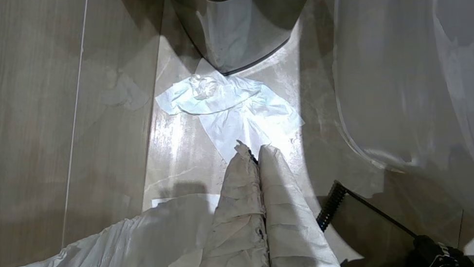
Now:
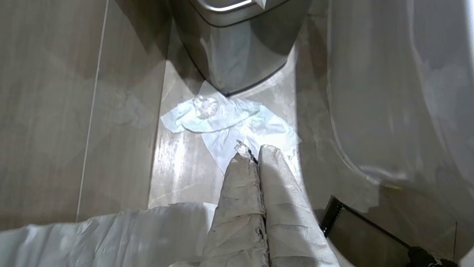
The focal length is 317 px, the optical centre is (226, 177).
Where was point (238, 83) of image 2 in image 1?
[237, 60]
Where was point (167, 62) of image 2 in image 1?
[161, 38]
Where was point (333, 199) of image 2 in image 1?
[336, 184]
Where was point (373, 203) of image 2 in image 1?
[378, 189]
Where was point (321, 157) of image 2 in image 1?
[325, 140]
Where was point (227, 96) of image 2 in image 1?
[226, 75]
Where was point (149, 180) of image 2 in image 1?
[144, 165]
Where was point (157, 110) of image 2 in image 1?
[152, 90]
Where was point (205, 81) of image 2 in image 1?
[202, 58]
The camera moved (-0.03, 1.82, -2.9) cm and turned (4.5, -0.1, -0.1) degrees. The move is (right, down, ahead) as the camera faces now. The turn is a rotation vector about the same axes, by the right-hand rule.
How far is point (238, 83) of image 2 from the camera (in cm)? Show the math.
In image 1: (237, 60)
Lens distortion: small
Corrected for the turn = (237, 60) rotated by (-4.5, 0.1, 0.1) degrees = (237, 88)
Parallax in y = 88 - 83 = 5 px, too small to triangulate
Depth by eye: about 59.9 cm
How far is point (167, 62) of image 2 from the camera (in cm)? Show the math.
In image 1: (161, 38)
Lens distortion: small
Corrected for the turn = (161, 38) rotated by (-4.5, 0.1, 0.1) degrees = (164, 67)
Parallax in y = 67 - 62 = 5 px, too small to triangulate
Depth by eye: about 64.9 cm
